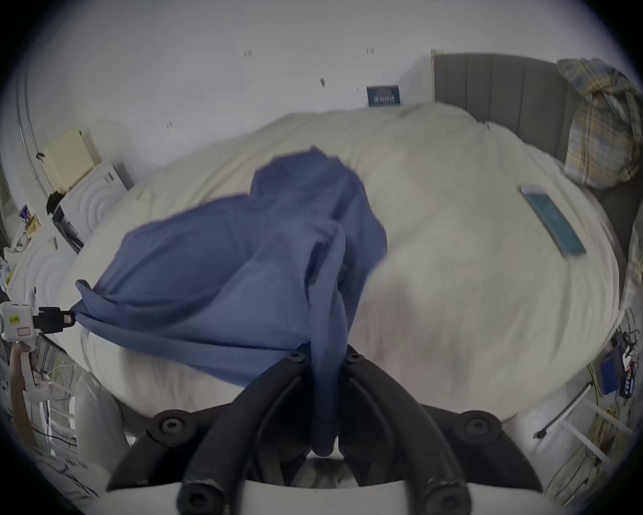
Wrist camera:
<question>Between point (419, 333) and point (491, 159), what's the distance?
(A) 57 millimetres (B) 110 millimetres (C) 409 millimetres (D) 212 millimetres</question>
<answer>C</answer>
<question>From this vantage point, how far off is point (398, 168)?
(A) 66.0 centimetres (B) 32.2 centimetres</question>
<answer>B</answer>
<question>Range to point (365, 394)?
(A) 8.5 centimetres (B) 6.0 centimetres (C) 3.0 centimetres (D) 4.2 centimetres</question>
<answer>B</answer>
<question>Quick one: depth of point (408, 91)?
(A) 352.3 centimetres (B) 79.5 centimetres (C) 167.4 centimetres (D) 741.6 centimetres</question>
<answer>B</answer>
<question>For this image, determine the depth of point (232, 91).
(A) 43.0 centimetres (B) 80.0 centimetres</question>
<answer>B</answer>
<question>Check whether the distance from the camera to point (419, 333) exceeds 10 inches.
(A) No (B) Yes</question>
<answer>A</answer>
